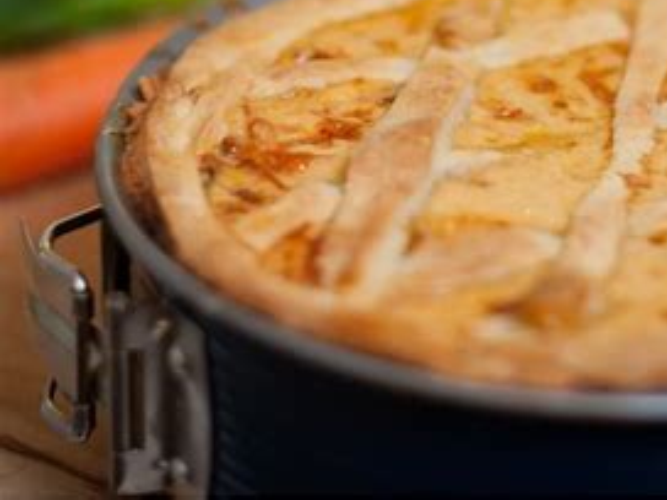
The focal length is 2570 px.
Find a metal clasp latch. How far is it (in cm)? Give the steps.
Pixel: (64, 329)
Endpoints: (57, 221), (74, 439)
Size in the image = √((74 − 57)² + (439 − 221)²) = 219 px
Physical size ≈ 5.2 cm
Depth = focal length × physical size / size in the image = 2570 × 5.2 / 219 = 61.0 cm
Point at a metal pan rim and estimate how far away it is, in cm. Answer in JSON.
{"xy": [604, 400], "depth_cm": 53.0}
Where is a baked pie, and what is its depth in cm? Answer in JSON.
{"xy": [597, 175], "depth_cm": 63.3}
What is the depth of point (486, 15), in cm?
72.6
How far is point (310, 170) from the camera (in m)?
0.628
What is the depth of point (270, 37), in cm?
69.6
